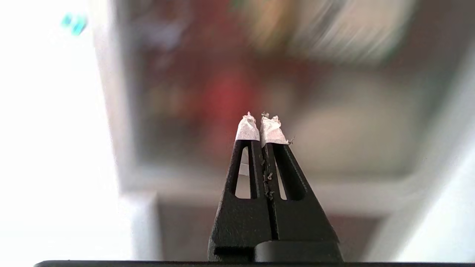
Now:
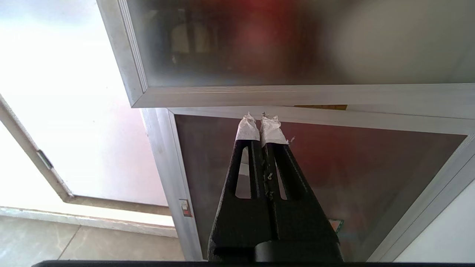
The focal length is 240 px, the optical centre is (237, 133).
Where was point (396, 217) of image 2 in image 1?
out of view
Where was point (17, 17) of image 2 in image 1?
[20, 95]
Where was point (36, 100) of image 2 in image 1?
[18, 164]
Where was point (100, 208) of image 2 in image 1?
out of view
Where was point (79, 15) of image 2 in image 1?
[78, 96]
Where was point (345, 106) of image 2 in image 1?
hidden
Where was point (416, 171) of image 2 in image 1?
[364, 241]
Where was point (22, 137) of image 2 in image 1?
out of view
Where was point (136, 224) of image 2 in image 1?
out of view
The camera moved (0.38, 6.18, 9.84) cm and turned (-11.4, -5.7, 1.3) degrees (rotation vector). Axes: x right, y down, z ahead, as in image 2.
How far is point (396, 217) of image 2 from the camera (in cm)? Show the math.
In image 1: out of view, so can't triangulate
Depth by eye: about 58.8 cm
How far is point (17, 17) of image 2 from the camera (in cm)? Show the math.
In image 1: (20, 95)
Lens distortion: small
Without the rotation = (20, 95) rotated by (11.4, 5.7, -1.3) degrees = (50, 54)
Parallax in y = 54 - 17 = 37 px
Pixels from centre = 54 - 133 = -79 px
Depth = (focal length * move down - pixels from centre * move ahead) / parallax = (240 * 6.18 - (-79) * 9.84) / 37 = (1483.2 - (-777.36)) / 37 = 2260.56 / 37 = 61.1 cm
